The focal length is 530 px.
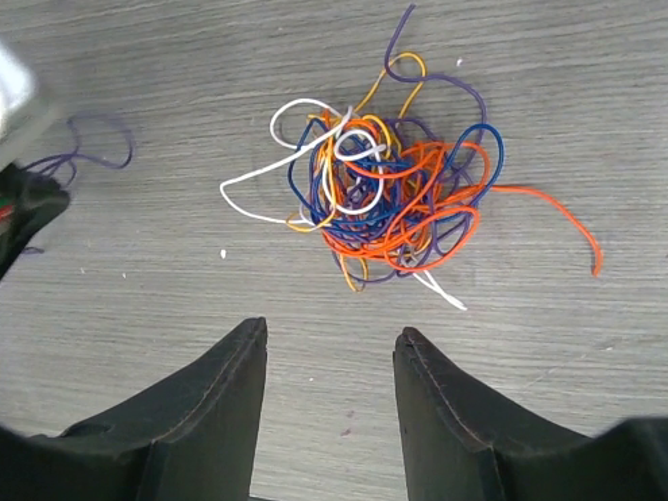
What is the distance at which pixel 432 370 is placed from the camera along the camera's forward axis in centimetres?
10.3

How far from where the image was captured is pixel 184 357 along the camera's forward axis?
0.361 metres

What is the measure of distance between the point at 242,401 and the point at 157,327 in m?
0.271

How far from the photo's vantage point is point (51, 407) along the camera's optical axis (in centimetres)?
42.1

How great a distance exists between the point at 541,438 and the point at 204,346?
0.311 meters

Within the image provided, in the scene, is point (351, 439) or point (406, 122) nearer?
point (406, 122)

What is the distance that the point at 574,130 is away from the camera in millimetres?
246

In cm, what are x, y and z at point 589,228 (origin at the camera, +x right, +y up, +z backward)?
(12.5, 1.0, -25.7)

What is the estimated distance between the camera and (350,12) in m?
0.261

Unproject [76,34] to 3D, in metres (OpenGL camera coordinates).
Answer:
(-0.150, 0.126, -0.311)

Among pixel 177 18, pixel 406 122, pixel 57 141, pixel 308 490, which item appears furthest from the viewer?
pixel 308 490

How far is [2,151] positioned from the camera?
194 mm

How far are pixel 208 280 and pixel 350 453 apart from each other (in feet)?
0.480

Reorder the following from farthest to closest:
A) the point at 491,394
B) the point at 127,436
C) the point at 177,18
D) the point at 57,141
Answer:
the point at 57,141 > the point at 177,18 > the point at 491,394 > the point at 127,436

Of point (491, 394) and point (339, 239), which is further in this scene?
point (339, 239)

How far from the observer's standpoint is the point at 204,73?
294mm

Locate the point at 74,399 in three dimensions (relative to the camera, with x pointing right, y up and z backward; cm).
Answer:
(-20.3, -11.7, -41.0)

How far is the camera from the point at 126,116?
0.317m

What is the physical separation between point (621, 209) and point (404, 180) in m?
0.107

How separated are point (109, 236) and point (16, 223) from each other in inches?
3.04

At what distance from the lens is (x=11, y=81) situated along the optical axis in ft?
0.547

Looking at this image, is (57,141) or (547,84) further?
(57,141)

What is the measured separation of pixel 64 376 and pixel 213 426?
0.377m
